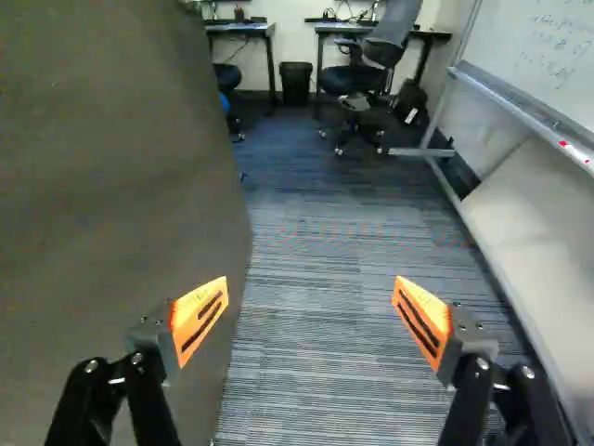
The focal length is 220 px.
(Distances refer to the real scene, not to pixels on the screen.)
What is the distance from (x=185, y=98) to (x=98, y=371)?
58.2cm

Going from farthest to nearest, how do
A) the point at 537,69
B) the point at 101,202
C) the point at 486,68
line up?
the point at 486,68 > the point at 537,69 > the point at 101,202

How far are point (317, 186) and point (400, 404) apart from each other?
1.289m

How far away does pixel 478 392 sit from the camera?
9.1 centimetres

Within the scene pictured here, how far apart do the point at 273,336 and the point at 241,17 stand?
9.783 feet

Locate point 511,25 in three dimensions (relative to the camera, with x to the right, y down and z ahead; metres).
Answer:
(0.950, -0.945, 0.964)

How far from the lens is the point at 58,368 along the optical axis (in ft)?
0.772

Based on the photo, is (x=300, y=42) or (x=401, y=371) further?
(x=300, y=42)

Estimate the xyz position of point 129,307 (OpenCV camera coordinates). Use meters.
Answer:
(-0.278, 0.120, 0.348)

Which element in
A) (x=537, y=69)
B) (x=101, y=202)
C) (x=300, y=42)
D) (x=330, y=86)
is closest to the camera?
(x=101, y=202)

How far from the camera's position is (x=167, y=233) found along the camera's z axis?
1.475 feet

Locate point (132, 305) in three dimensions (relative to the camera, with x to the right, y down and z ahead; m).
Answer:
(-0.278, 0.119, 0.353)

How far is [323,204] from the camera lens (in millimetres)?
1488

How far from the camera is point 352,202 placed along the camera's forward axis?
1.510m

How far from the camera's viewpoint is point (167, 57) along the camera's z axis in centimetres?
44.0

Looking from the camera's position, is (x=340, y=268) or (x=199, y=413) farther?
(x=340, y=268)

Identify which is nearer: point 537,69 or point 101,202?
point 101,202

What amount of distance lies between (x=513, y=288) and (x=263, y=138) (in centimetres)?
207.7

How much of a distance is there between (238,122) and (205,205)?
6.569ft

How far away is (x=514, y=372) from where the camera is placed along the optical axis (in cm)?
10.1

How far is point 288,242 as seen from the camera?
1264 millimetres

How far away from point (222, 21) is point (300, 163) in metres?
1.725

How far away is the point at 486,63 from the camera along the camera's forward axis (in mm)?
1129
